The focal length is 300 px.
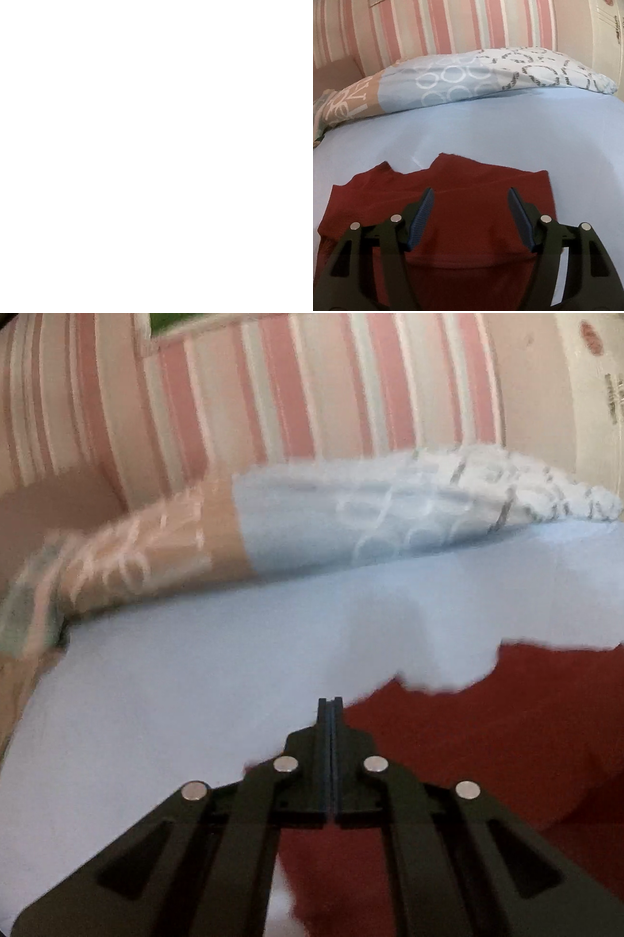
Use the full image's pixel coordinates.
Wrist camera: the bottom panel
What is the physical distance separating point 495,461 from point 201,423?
1.30m

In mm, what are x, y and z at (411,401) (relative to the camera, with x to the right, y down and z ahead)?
(489, -1141, 1124)

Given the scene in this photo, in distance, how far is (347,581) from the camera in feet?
1.70

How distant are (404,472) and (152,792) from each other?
78.2cm

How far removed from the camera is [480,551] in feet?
1.72

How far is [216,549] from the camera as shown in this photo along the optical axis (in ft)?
1.77

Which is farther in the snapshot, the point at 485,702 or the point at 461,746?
the point at 485,702

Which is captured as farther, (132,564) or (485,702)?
(132,564)

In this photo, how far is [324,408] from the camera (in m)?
1.16

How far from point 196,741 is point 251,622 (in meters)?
0.22

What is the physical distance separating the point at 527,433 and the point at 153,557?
5.618 ft

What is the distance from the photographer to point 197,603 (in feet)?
1.85

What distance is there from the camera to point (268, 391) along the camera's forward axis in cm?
108.4

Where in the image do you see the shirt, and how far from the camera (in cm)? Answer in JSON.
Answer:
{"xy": [519, 735], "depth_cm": 20.2}

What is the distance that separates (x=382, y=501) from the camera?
53.1 cm

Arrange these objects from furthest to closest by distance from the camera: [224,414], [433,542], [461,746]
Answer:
[224,414]
[433,542]
[461,746]

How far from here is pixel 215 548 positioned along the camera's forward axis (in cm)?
53.8

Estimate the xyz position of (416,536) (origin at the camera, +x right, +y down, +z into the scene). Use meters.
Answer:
(0.201, -0.173, 0.533)
